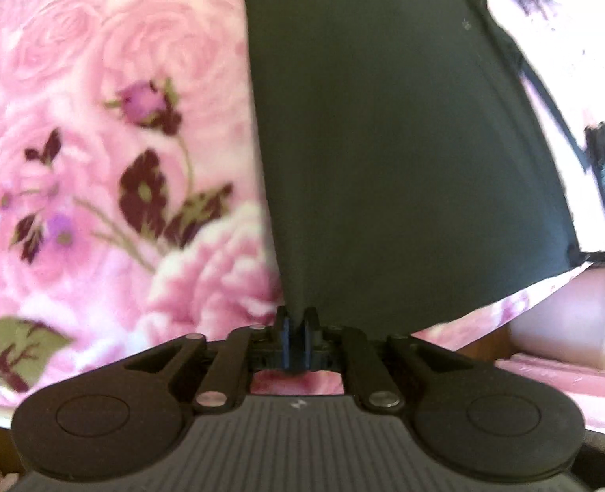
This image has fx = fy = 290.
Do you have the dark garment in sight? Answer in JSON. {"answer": true}
